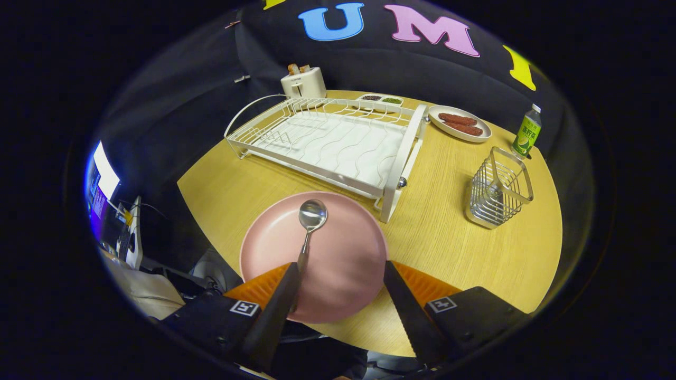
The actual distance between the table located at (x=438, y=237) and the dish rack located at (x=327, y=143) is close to 0.311 m.
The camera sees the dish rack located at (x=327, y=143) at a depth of 0.373 m.
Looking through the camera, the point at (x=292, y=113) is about 0.514 m away.
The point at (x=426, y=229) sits 0.225 m from the camera.
